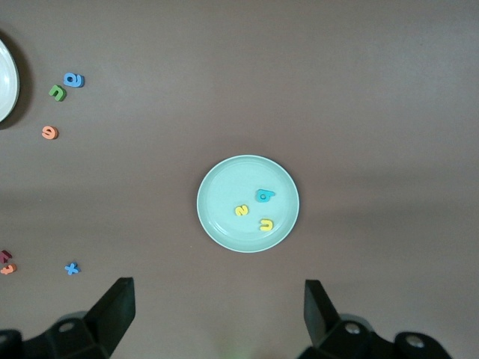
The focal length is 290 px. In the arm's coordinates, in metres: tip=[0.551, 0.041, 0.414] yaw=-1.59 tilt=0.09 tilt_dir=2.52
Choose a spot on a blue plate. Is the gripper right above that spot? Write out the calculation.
Blue plate: pixel (251, 181)
Spot straight below the gripper: (244, 171)
Gap right in the picture ≈ 0.013 m
Gap up in the picture ≈ -0.021 m
Picture right, in the arm's axes = (cos(yaw), sin(yaw)) = (cos(-1.59), sin(-1.59)) = (-0.019, -1.000)
Picture up, in the arm's axes = (-sin(yaw), cos(yaw)) = (1.000, -0.019)
Move = gap right * picture right + gap up * picture up = 0.013 * (-0.019, -1.000) + (-0.021) * (1.000, -0.019) = (-0.021, -0.013) m
Goal = tip + move = (0.551, 0.041) + (-0.021, -0.013) = (0.530, 0.028) m
Distance to move = sqrt((-0.021)^2 + (-0.013)^2) = 0.025 m
Lined up (within 0.02 m)? 0.025 >= 0.02, so no
